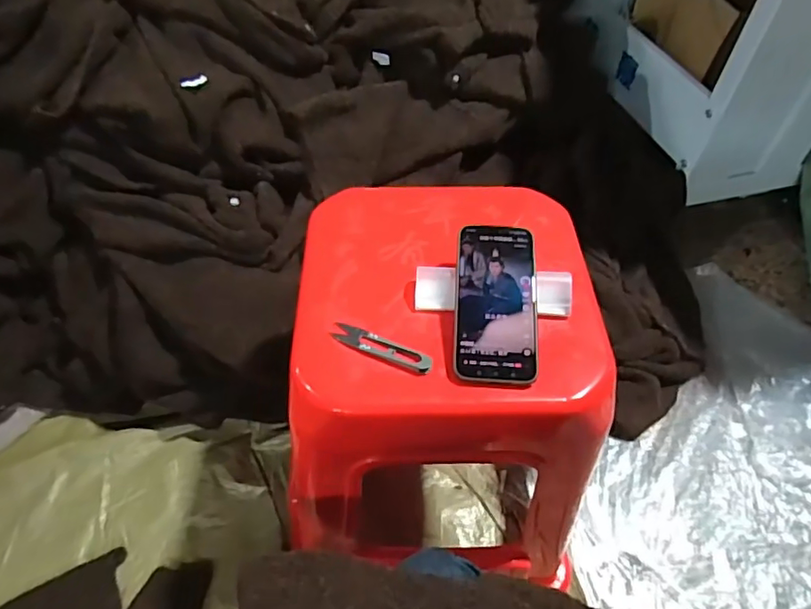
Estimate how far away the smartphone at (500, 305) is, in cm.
51.4
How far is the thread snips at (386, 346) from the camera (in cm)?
51.2
